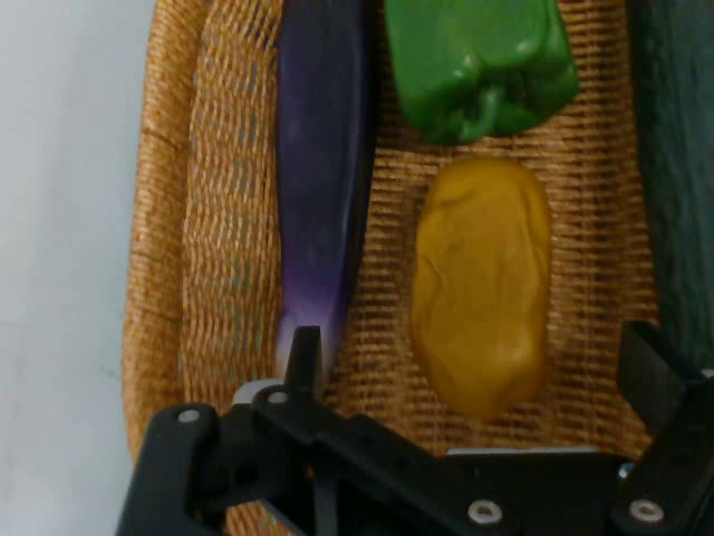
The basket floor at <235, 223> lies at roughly 272 mm from the camera.
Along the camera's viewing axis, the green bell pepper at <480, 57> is 227 mm out.
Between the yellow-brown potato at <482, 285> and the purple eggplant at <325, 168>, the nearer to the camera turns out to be the yellow-brown potato.
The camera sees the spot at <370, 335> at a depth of 284 mm.
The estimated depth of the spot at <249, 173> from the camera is 277 mm.
